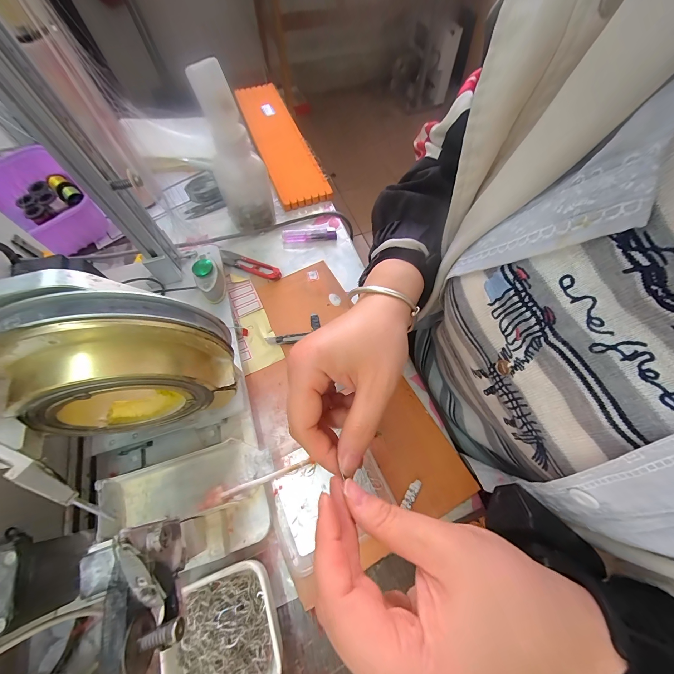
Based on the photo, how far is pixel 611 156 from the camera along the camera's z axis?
129 mm

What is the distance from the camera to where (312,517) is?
0.861 ft

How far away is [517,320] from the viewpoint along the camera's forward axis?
0.172 m

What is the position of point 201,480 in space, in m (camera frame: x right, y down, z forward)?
(-0.125, 0.132, 0.262)

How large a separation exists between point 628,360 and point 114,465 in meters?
0.390

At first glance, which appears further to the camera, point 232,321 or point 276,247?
point 276,247

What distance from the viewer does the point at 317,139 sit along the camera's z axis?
1.488 metres

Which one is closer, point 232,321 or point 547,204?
point 547,204

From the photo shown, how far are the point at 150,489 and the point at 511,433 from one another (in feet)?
1.009

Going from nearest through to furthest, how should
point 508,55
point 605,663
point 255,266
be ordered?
point 605,663 → point 508,55 → point 255,266

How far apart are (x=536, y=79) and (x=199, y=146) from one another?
50.8 cm

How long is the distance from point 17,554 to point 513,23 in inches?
15.78

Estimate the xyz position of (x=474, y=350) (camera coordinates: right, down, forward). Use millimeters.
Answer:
(101, 10, 209)

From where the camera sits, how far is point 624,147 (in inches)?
4.97

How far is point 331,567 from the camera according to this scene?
12.5cm

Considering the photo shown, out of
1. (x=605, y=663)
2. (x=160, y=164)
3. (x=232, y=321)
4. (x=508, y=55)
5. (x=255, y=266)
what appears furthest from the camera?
(x=160, y=164)

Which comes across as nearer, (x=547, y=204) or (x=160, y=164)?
(x=547, y=204)

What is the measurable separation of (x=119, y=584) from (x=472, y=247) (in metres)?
0.280

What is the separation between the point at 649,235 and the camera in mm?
130

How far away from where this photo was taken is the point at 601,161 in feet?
0.432

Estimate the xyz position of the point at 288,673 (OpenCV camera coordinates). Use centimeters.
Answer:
(-3.7, 26.2, 22.1)

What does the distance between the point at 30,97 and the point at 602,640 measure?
0.435 metres

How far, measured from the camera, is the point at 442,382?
1.143ft
